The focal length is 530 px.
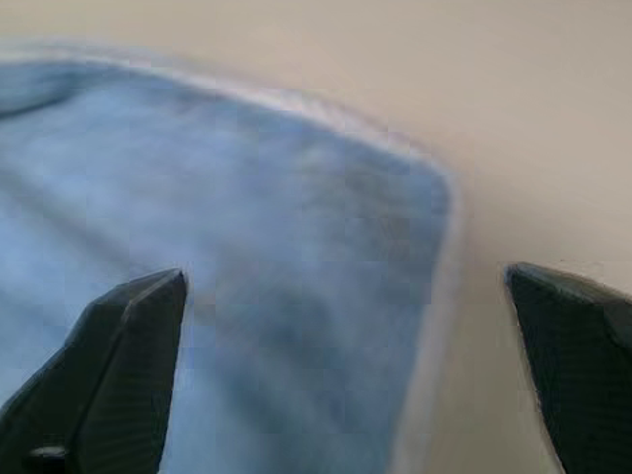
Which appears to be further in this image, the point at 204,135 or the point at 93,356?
the point at 204,135

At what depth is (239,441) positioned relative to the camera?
4.71 inches

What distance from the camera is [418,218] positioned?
0.166m

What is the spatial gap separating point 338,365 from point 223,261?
44 millimetres

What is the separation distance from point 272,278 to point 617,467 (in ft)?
0.319

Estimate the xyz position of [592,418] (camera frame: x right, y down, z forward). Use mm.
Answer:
(38, 25, 74)

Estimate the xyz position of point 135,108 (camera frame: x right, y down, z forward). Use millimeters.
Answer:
(-64, -46, 186)

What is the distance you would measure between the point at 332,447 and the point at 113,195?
99mm

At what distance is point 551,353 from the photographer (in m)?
0.086

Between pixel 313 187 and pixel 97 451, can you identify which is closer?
pixel 97 451

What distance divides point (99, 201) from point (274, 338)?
2.79 inches

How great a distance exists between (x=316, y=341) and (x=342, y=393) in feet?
0.050

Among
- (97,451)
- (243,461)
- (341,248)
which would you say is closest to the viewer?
(97,451)

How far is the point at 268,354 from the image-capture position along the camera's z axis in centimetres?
13.4

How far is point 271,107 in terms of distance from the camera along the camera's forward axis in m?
0.190

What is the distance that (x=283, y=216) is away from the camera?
163mm

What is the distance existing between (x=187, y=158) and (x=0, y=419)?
0.126 meters

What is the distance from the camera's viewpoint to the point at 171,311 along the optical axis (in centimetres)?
9.2

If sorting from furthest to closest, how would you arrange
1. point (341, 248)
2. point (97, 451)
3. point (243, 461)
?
1. point (341, 248)
2. point (243, 461)
3. point (97, 451)

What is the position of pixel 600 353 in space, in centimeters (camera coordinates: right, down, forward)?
(3.8, 1.6, 7.3)

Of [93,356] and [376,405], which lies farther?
[376,405]

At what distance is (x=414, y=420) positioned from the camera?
0.420 ft

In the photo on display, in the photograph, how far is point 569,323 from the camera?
0.081m
